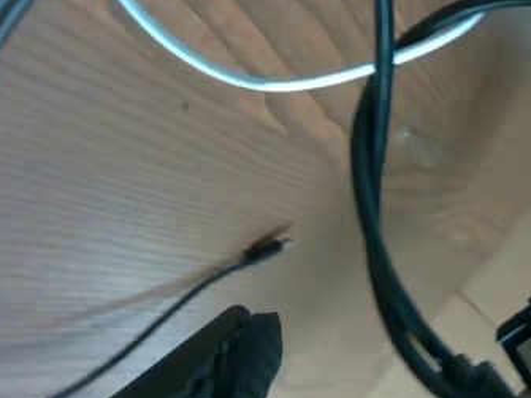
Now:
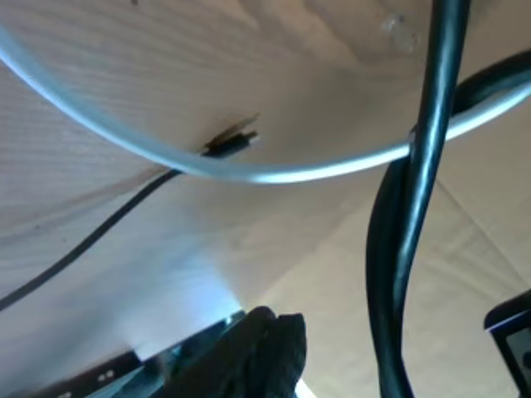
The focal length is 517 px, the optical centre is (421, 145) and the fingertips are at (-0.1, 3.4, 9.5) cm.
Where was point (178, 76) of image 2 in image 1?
[220, 177]
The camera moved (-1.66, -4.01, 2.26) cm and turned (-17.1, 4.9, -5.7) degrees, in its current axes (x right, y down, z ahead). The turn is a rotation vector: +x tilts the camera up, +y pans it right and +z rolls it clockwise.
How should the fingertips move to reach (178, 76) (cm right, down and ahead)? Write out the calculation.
Match in image 1: (220, 177)
Lens distortion: small
Corrected for the turn = (220, 177) rotated by (17.1, -4.9, 5.7) degrees = (165, -6)
Parallax in y = -6 - 76 = -82 px
Pixels from centre = -6 - 145 = -151 px
Depth = (focal length · move down - pixels from centre · move ahead) / parallax = (517 · (-4.01) - (-151) · 2.26) / (-82) = (-2073.17 - (-341.26)) / (-82) = -1731.91 / (-82) = 21.1 cm
Right of the camera = (x - centre x) · depth / focal length = (178 - 421) · 21.1 / 517 = -9.9 cm
Down from the camera = (y - centre y) · depth / focal length = (76 - 145) · 21.1 / 517 = -2.8 cm
Offset = (right, down, depth) - fingertips = (-9.9, -2.8, 21.1) - (-0.1, 3.4, 9.5) = (-9.8, -6.2, 11.6) cm
Between the fingers? no
